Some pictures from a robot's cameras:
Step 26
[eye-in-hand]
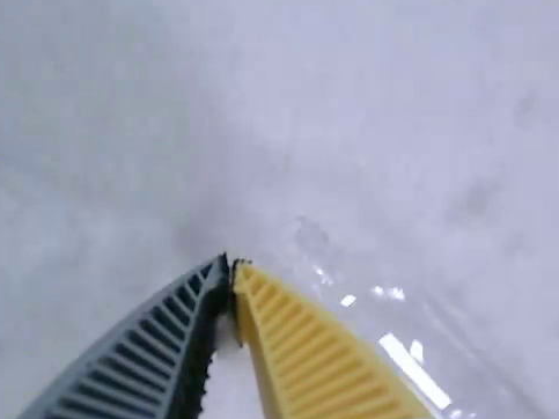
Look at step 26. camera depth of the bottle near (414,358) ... 15.0cm
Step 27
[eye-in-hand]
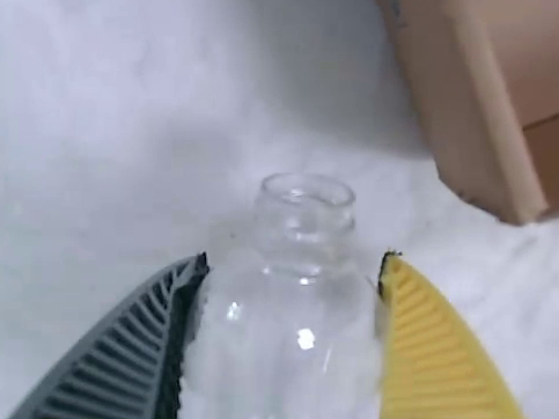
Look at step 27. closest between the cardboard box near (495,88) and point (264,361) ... the cardboard box near (495,88)
